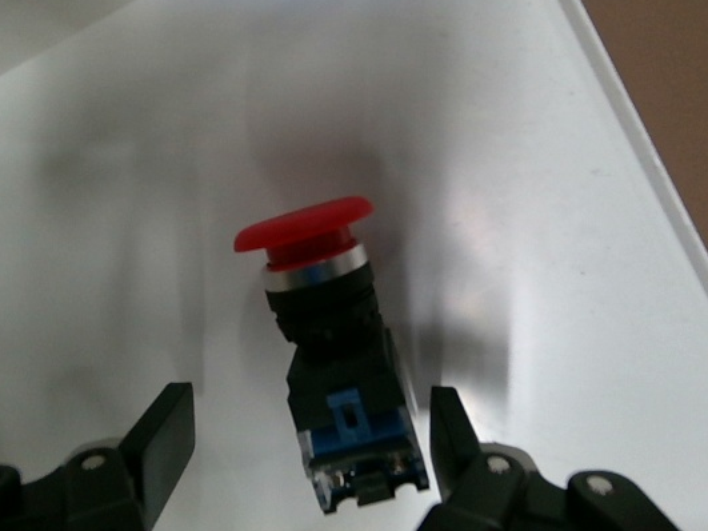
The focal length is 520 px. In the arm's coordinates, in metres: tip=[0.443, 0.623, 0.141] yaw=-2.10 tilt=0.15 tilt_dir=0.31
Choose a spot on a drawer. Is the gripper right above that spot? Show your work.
Drawer: pixel (560, 338)
Going straight down, the gripper lands at: (316, 407)
Offset right in the image ≈ 0.078 m
Offset up in the image ≈ 0.021 m
Image right, in the arm's axes = (cos(yaw), sin(yaw)) = (cos(-2.10), sin(-2.10)) = (-0.505, -0.863)
Image up, in the arm's axes = (-sin(yaw), cos(yaw)) = (0.863, -0.505)
Move = offset right × image right + offset up × image up = 0.078 × (-0.505, -0.863) + 0.021 × (0.863, -0.505) = (-0.021, -0.078) m
Goal = tip + move = (0.443, 0.623) + (-0.021, -0.078) = (0.422, 0.545) m
Distance to move = √((-0.021)² + (-0.078)²) = 0.081 m
Lined up (within 0.02 m)? 0.081 ≥ 0.02, so no
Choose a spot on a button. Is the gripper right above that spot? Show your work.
Button: pixel (320, 296)
Going straight down, the gripper lands at: (316, 407)
Offset right in the image ≈ 0.007 m
Offset up in the image ≈ 0.041 m
Image right, in the arm's axes = (cos(yaw), sin(yaw)) = (cos(-2.10), sin(-2.10)) = (-0.505, -0.863)
Image up, in the arm's axes = (-sin(yaw), cos(yaw)) = (0.863, -0.505)
Move = offset right × image right + offset up × image up = 0.007 × (-0.505, -0.863) + 0.041 × (0.863, -0.505) = (0.032, -0.027) m
Goal = tip + move = (0.443, 0.623) + (0.032, -0.027) = (0.475, 0.596) m
Distance to move = √(0.032² + (-0.027)²) = 0.042 m
Lined up (within 0.02 m)? 0.042 ≥ 0.02, so no
